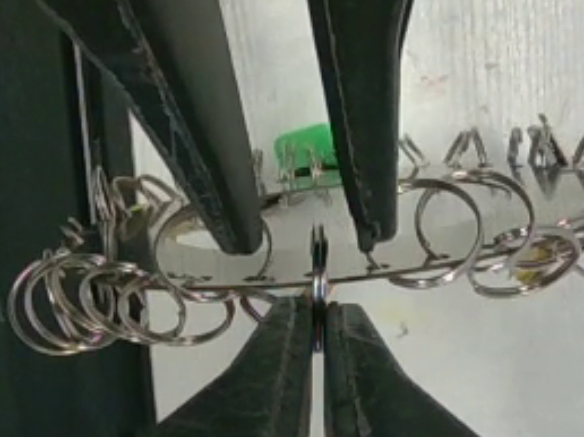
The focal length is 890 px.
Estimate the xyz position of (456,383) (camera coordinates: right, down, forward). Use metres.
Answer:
(0.068, 0.069, 0.368)

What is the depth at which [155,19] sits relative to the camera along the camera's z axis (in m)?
0.11

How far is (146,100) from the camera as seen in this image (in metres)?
0.12

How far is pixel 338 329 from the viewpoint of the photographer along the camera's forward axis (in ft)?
0.43

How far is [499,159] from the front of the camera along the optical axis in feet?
1.17

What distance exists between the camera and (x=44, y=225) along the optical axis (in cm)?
38.2

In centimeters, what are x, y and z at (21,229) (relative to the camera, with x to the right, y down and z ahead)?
(-11.4, 0.5, 38.3)

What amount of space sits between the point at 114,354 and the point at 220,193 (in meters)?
0.27

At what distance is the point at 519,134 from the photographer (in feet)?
1.16

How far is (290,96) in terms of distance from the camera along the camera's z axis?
1.198ft

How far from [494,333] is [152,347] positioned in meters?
0.14

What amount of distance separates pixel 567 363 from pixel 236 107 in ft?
0.87

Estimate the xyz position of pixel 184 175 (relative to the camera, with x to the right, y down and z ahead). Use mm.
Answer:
(-15, -6, 126)

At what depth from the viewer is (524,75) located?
0.35 m

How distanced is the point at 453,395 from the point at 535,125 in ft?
0.38

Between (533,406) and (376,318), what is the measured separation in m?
0.07

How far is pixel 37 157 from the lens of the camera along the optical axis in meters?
0.38

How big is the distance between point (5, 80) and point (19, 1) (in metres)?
0.03
